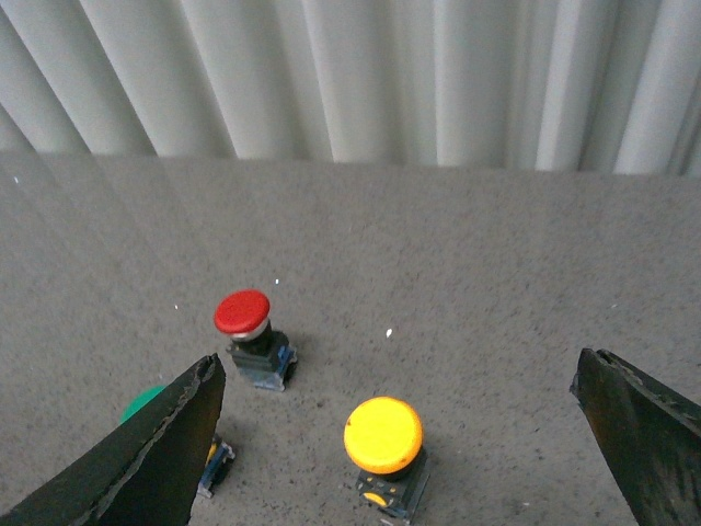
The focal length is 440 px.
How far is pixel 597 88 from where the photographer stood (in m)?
0.455

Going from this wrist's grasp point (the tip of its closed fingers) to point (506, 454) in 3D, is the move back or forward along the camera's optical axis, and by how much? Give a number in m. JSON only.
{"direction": "forward", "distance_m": 0.170}

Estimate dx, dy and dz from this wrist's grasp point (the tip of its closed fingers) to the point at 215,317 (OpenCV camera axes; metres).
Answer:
(-0.099, 0.010, 0.192)

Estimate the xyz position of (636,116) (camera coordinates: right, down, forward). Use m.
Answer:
(0.296, -0.157, 0.447)

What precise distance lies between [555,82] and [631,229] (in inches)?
6.72

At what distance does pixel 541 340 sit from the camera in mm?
328

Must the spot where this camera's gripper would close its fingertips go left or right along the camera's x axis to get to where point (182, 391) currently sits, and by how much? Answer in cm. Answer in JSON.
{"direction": "left", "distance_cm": 4.0}

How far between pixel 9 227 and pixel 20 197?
0.097 m

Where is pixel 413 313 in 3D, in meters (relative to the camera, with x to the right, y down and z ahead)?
(0.053, 0.039, 0.369)

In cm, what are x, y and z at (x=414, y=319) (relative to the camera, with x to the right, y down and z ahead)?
(5.3, 4.3, 36.5)

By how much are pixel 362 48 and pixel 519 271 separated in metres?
0.319

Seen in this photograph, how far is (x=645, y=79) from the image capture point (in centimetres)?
42.4

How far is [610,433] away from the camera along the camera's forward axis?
8.8 cm

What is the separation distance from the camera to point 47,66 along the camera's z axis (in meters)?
0.627

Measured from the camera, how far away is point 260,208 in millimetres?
540

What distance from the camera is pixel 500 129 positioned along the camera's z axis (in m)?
0.531

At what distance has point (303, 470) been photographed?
284mm

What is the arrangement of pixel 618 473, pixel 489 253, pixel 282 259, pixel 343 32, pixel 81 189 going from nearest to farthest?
pixel 618 473
pixel 489 253
pixel 282 259
pixel 343 32
pixel 81 189

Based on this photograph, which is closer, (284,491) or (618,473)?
(618,473)

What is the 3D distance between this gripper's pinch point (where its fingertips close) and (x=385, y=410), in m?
0.130

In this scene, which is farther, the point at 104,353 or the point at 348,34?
the point at 348,34

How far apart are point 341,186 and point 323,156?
0.118 m

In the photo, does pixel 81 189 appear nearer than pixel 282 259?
No

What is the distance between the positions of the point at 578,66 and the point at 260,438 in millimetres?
451

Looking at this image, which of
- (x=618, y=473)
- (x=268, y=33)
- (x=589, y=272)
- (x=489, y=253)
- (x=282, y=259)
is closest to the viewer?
(x=618, y=473)

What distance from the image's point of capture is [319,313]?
387mm

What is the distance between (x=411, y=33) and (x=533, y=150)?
19.9 centimetres
